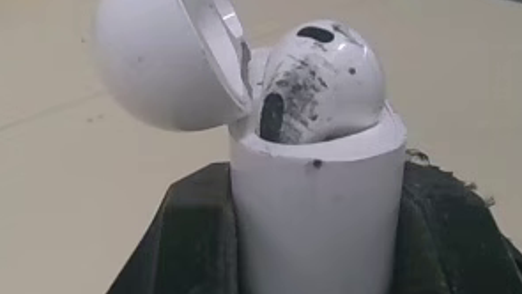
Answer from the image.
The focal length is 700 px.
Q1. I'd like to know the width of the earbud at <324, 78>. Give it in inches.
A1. 0.5

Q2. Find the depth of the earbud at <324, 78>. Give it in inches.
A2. 2.9

